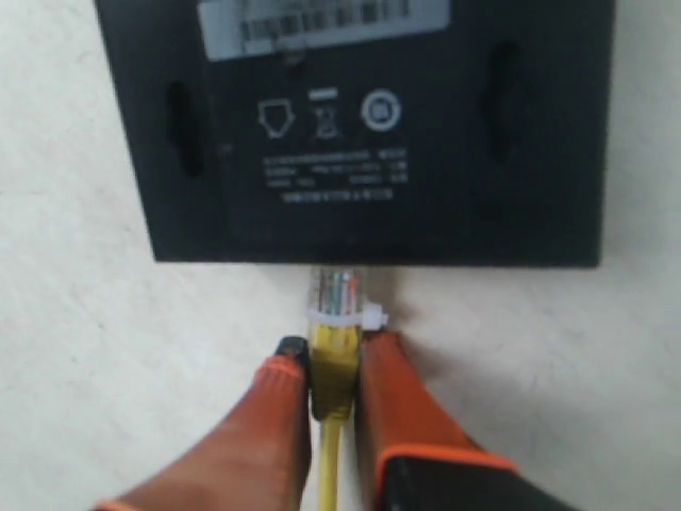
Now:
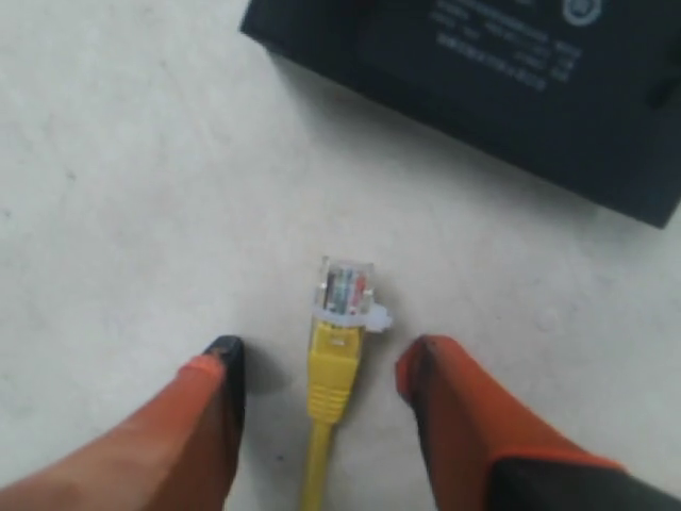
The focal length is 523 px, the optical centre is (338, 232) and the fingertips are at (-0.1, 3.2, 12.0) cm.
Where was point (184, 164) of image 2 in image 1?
[169, 300]
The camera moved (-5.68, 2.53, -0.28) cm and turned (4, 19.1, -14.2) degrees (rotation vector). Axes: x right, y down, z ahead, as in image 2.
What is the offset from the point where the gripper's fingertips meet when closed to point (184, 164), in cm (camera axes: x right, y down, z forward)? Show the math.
Same point in image 1: (169, 300)
Lens distortion: small
With the camera's turn undone = (169, 300) rotated by (-4, -19.1, 14.2) degrees = (-78, 277)
Parallax in x = -78 − 184 = -262 px
Pixels from centre = -78 − 338 = -416 px
Depth = (focal length × move right − pixels from centre × move ahead) / parallax = (523 × (-5.68) − (-416) × (-0.28)) / (-262) = (-2970.64 − 116.48) / (-262) = -3087.12 / (-262) = 11.8 cm
Right of the camera = (x − centre x) × depth / focal length = (184 − 338) × 11.8 / 523 = -3.5 cm
Down from the camera = (y − centre y) × depth / focal length = (164 − 232) × 11.8 / 523 = -1.5 cm
From the fingertips = (right, down, depth) − fingertips = (-3.5, -1.5, 11.8) − (-0.1, 3.2, 12.0) = (-3.4, -4.7, -0.2) cm
If I closed now, would that point be between the fingertips? no
